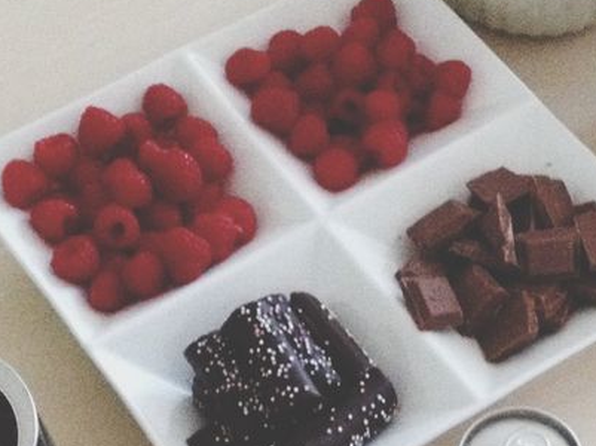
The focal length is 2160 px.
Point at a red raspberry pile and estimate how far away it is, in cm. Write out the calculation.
Pixel: (133, 199)
Endpoints: (9, 202), (243, 199)
Size in the image = √((243 − 9)² + (202 − 199)²) = 234 px
Real size ≈ 9.8 cm
Distance from the camera = focal length × real size / size in the image = 2160 × 9.8 / 234 = 90.5 cm
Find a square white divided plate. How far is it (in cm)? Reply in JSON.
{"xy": [330, 247], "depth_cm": 90.4}
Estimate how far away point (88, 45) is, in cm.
99.6
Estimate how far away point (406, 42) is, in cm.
94.8
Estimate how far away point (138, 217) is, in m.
0.910
